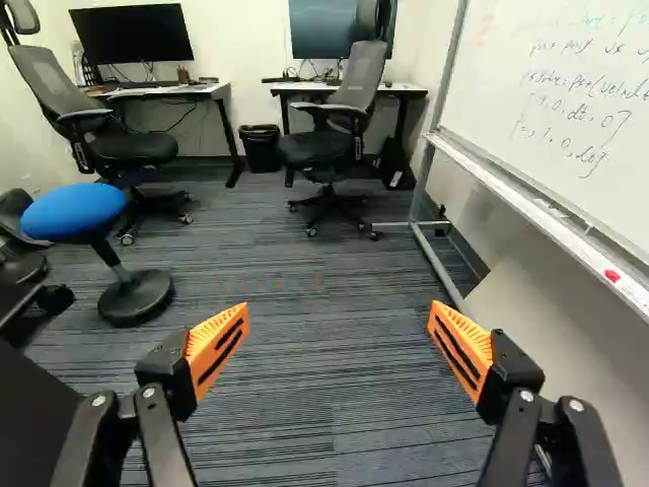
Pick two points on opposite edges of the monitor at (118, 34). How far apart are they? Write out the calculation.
Real size ≈ 82.0 cm
Endpoints: (79, 36), (187, 31)
Size in pixels = √((187 - 79)² + (36 - 31)²) = 108 px
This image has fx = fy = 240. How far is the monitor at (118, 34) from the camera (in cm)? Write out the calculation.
Distance from the camera = focal length · real size / size in pixels = 240 · 82.0 / 108 = 182.2 cm
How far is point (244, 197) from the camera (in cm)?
208.2
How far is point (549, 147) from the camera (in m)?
0.635
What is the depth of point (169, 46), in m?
1.815
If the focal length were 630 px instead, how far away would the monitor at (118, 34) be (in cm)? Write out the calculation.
Distance from the camera = focal length · real size / size in pixels = 630 · 82.0 / 108 = 478.3 cm
